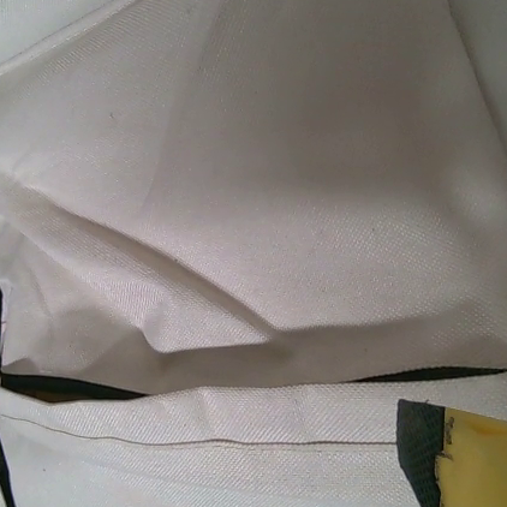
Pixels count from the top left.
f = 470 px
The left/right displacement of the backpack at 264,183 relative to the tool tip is 2.2 centimeters right.
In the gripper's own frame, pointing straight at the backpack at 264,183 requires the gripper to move up.
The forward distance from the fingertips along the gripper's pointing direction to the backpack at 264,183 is 7.5 centimeters.
